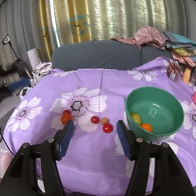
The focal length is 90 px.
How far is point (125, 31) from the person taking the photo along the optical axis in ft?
2.63

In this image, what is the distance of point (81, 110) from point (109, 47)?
1.695ft

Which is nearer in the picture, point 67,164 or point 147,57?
point 67,164

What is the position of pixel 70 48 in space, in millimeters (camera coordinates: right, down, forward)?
(-227, -416, 677)

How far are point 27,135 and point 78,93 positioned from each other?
28.6 cm

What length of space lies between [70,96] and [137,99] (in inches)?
10.90

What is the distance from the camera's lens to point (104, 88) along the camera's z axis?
0.45 meters

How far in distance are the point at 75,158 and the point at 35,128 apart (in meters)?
0.20

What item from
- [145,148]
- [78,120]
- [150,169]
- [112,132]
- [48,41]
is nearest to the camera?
[145,148]

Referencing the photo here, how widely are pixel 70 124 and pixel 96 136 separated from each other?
0.18 metres

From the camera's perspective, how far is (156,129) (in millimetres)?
250

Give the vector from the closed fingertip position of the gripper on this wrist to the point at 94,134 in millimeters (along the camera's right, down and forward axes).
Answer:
(-9, 74, 144)

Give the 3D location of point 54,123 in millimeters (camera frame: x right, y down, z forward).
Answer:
(-157, 91, 298)

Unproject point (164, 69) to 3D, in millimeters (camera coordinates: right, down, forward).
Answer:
(494, -213, 539)

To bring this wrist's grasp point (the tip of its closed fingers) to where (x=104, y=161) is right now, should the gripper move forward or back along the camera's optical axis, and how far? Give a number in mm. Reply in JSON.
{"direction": "forward", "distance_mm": 63}

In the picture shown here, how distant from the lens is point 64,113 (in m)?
0.33

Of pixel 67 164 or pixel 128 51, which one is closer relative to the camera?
pixel 67 164

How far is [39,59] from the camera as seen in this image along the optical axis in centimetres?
101.8

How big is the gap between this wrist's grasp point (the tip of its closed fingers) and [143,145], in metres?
0.07

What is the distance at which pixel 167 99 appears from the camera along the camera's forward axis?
0.28 meters

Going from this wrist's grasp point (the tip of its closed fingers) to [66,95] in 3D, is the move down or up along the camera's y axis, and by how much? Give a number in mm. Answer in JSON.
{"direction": "up", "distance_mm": 48}

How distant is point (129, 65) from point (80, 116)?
514 millimetres

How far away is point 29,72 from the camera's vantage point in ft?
3.80

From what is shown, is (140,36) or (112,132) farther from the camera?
(140,36)

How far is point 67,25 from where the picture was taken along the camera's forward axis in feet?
2.72

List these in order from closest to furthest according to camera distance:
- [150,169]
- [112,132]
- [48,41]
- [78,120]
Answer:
[150,169] < [112,132] < [78,120] < [48,41]

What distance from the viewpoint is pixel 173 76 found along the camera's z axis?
460 millimetres
